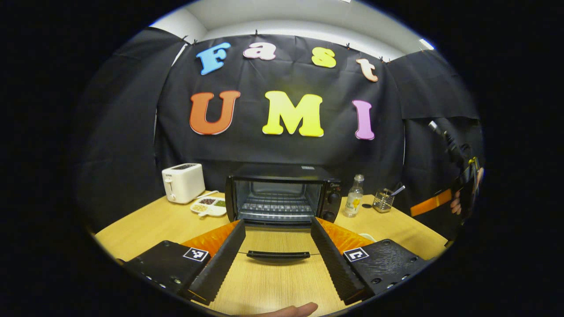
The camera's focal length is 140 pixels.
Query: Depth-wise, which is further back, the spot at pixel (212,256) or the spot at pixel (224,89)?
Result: the spot at pixel (224,89)
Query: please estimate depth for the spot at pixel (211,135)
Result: about 68.7 centimetres
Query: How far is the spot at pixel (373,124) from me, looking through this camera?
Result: about 71.1 centimetres
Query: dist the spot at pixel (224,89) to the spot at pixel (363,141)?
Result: about 89.1 centimetres
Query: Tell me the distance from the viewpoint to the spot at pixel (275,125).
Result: about 71.5 centimetres
